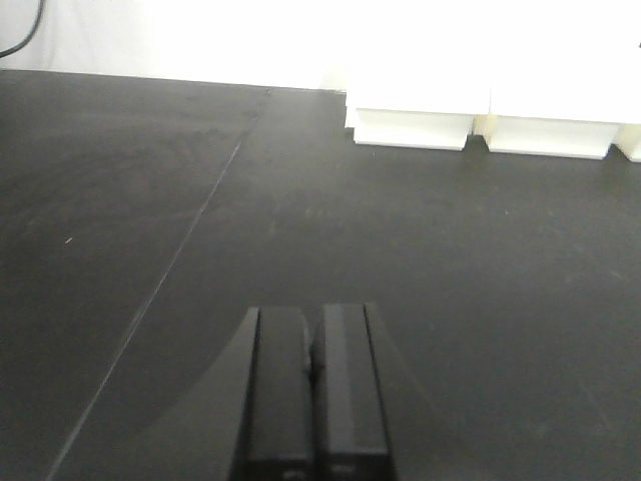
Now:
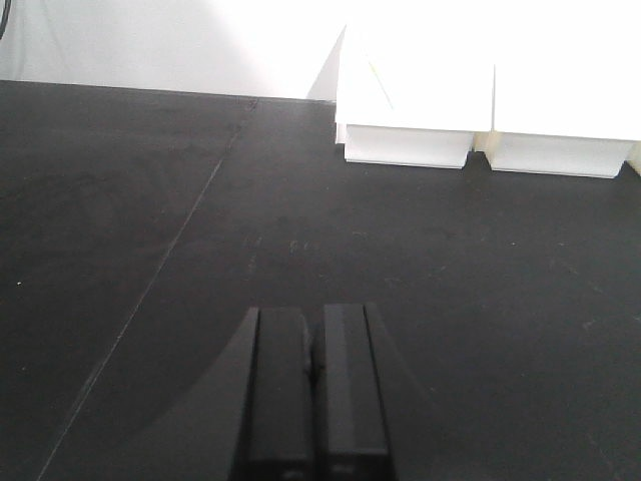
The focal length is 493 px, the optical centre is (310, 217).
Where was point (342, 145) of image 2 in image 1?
[351, 129]
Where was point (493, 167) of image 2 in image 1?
[490, 149]
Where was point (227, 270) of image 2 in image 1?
[251, 231]
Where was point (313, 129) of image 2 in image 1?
[325, 115]
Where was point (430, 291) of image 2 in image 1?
[430, 250]
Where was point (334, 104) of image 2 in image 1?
[343, 93]
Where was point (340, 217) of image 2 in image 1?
[350, 190]
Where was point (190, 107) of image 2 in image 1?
[210, 96]
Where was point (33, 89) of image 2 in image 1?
[63, 79]
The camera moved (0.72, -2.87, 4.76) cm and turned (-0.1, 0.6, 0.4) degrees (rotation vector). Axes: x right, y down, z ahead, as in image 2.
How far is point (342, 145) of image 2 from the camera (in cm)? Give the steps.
Same point in image 1: (351, 129)
Lens distortion: small
Without the rotation = (351, 129) rotated by (0.1, -0.6, -0.4) degrees = (345, 128)
Parallax in y = 128 - 145 = -17 px
Pixels from centre = 128 - 217 = -89 px
Depth = (focal length * move down - pixels from centre * move ahead) / parallax = (493 * (-2.87) - (-89) * 4.76) / (-17) = (-1414.91 - (-423.64)) / (-17) = -991.27 / (-17) = 58.3 cm
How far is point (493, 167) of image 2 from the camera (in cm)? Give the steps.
Same point in image 1: (490, 149)
Lens distortion: small
Without the rotation = (490, 149) rotated by (0.1, -0.6, -0.4) degrees = (484, 147)
Parallax in y = 147 - 167 = -20 px
Pixels from centre = 147 - 217 = -70 px
Depth = (focal length * move down - pixels from centre * move ahead) / parallax = (493 * (-2.87) - (-70) * 4.76) / (-20) = (-1414.91 - (-333.2)) / (-20) = -1081.71 / (-20) = 54.1 cm
